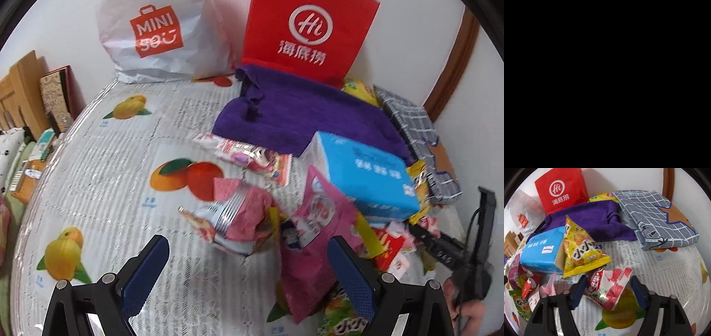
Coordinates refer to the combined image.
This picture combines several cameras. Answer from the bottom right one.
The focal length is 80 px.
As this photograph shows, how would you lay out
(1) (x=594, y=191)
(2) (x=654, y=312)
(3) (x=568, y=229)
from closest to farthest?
(2) (x=654, y=312) → (3) (x=568, y=229) → (1) (x=594, y=191)

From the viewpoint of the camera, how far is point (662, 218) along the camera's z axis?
189 millimetres

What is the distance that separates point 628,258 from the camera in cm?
14.4

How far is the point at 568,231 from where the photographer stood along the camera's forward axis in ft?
0.31

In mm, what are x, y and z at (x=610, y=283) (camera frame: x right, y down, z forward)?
(1, 34, 93)

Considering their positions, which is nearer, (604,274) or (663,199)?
(604,274)

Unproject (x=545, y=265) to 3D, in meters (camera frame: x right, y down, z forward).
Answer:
(-0.096, 0.014, 0.091)

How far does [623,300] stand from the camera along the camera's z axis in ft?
0.34

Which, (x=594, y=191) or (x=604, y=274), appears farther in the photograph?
(x=594, y=191)

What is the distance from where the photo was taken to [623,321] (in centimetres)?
8.1

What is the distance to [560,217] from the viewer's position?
11.26 inches

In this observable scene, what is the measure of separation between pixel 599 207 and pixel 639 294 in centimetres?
30.5

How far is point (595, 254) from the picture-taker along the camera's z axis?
0.334ft

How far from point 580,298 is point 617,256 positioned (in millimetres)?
99

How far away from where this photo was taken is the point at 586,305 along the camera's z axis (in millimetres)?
102

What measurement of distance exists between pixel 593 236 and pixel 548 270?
0.11m

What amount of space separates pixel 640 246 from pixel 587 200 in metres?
0.31
